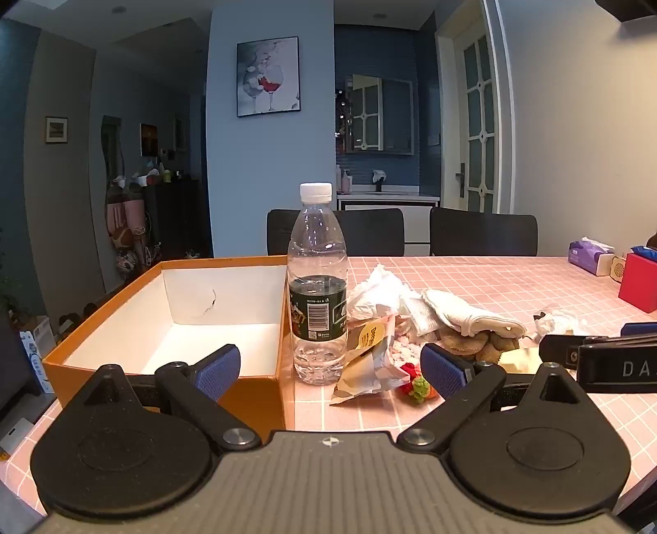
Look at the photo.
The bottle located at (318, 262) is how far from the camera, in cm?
29.5cm or so.
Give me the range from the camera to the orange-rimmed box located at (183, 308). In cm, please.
Around 44.7cm.
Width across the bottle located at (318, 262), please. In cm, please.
That'd be about 5.8cm.
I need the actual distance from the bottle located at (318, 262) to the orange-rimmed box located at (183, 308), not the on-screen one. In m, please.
Just about 0.278m.
